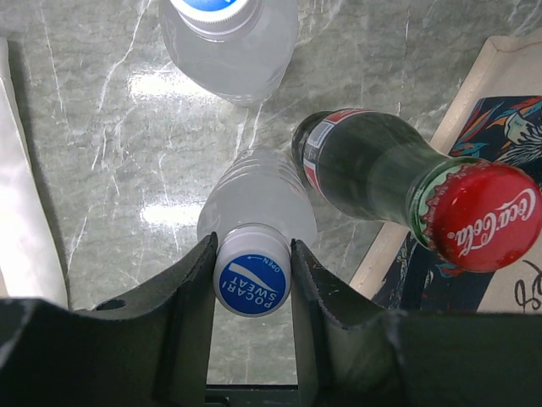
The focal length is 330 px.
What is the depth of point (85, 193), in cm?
32.5
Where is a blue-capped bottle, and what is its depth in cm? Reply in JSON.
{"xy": [258, 208], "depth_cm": 15.1}
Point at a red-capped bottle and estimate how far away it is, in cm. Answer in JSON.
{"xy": [471, 208], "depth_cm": 7.6}
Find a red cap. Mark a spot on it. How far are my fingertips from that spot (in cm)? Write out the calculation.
Where the fingertips would meet: at (256, 245), depth ≈ 14.9 cm
Red cap: at (483, 220), depth ≈ 7.7 cm
Ahead = object depth - fingertip depth = 7.7 - 14.9 = -7.2 cm
Right of the fingertips ≈ 5.6 cm
Down from the fingertips ≈ -1.4 cm
Total distance = √(ahead² + right² + down²) = √((-7.2)² + 5.6² + (-1.4)²) = 9.2 cm
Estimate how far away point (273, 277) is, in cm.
11.8
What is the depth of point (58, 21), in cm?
28.6
